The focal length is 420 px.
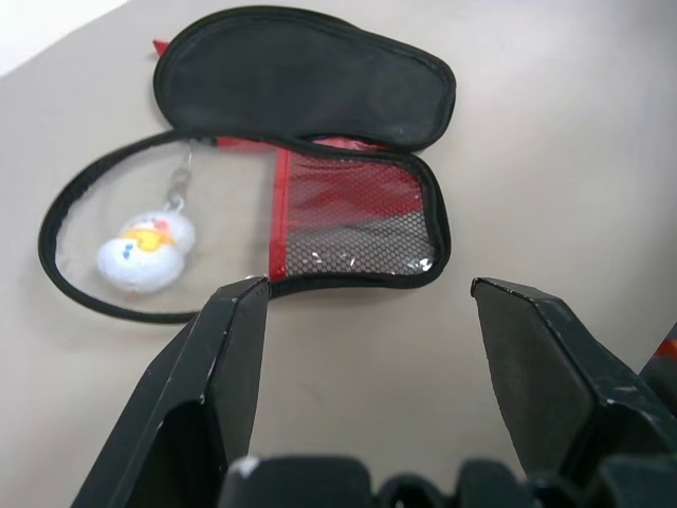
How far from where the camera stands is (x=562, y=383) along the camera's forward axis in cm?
6.6

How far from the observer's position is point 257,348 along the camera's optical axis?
87mm

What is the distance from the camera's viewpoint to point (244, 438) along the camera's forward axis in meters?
0.073

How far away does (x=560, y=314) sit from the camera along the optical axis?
7.3cm

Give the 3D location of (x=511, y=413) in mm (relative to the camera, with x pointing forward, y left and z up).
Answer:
(84, -35, -32)

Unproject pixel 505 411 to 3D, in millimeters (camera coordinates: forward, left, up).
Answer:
(87, -35, -33)

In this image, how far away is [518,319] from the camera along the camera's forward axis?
0.081 m

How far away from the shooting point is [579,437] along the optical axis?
0.062m

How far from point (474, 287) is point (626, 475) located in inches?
2.31

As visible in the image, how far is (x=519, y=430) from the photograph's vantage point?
0.079 m

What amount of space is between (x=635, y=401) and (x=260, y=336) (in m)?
0.068

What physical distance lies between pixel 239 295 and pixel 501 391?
0.058 m

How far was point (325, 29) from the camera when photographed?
38.3 centimetres

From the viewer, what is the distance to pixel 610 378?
0.200 feet

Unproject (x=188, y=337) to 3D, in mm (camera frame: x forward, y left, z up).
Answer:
(68, 24, -13)
